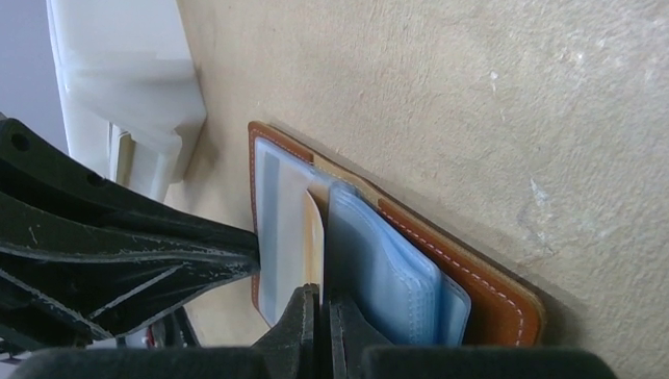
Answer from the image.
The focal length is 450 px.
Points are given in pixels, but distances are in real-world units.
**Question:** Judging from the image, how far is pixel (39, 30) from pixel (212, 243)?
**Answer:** 579 mm

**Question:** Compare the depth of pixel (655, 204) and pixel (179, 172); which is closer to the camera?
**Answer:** Pixel (655, 204)

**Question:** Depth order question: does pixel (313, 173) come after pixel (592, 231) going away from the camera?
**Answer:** Yes

